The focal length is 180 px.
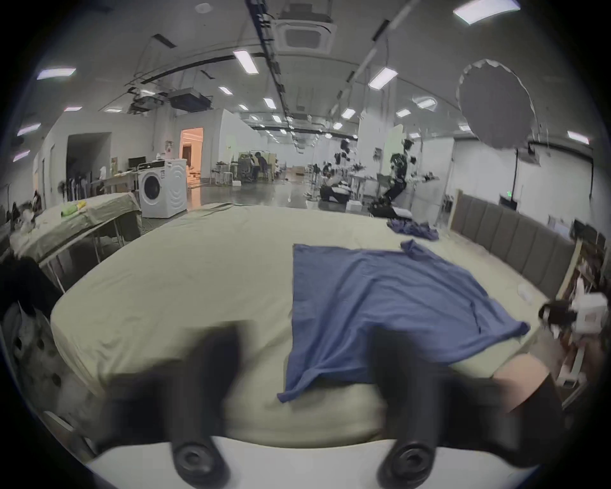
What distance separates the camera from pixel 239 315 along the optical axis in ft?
0.986

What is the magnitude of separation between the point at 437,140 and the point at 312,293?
12.242 feet

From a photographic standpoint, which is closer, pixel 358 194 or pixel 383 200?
pixel 383 200

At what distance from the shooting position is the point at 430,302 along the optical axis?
0.368 metres

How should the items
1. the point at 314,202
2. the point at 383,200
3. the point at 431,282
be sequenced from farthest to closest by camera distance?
the point at 314,202 > the point at 383,200 > the point at 431,282

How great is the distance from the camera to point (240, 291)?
36.2 cm

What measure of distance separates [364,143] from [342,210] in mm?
3708

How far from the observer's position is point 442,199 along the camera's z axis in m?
2.448

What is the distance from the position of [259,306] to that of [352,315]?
0.592 feet

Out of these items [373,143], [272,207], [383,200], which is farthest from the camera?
[373,143]

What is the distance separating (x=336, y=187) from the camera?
4265 mm

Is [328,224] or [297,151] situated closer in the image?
[328,224]

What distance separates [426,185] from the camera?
288.3 cm

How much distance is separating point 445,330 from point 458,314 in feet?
0.317

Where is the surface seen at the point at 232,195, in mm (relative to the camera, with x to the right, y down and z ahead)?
(-1832, -1233, 4171)

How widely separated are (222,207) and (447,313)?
1182mm

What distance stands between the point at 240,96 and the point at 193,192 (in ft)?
16.234

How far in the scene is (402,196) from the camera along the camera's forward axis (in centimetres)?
377.9

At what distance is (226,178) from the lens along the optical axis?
586.9 centimetres

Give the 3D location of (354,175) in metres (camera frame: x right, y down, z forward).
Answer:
(1.122, -1.589, 3.848)

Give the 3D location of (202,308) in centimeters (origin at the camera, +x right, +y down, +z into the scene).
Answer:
(-19.8, 12.1, 29.7)

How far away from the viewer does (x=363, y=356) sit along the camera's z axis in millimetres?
238

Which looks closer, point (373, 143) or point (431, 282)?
point (431, 282)
